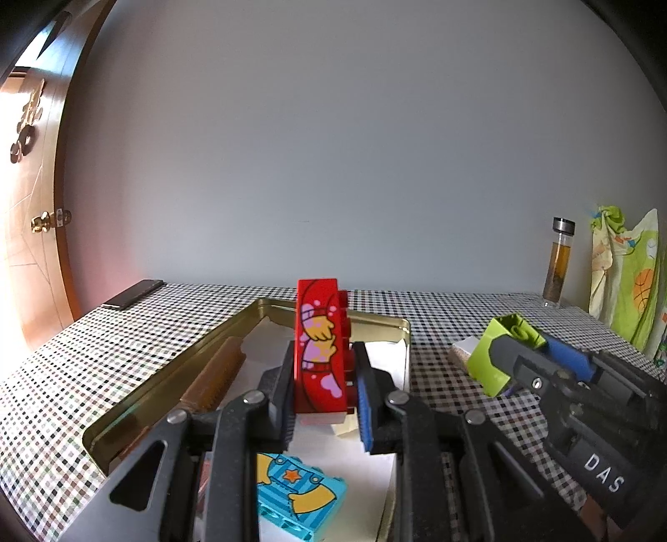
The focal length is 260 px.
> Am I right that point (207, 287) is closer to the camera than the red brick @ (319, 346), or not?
No
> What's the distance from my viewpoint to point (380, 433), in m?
Around 0.065m.
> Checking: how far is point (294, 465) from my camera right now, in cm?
Depth: 11.9cm.
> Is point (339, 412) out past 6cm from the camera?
Yes
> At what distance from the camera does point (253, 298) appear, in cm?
Maybe 45.3cm.
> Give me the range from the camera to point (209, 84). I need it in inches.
About 15.4in from the camera.
